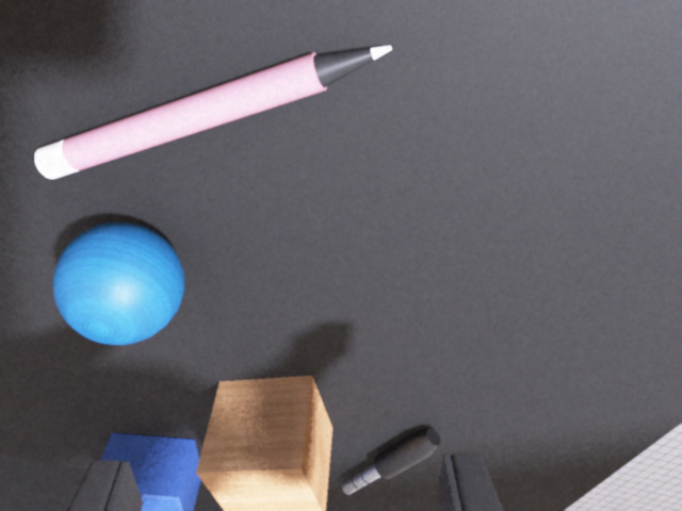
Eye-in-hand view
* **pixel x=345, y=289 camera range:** 19 cm
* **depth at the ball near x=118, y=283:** 15 cm
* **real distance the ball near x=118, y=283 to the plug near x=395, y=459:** 15 cm
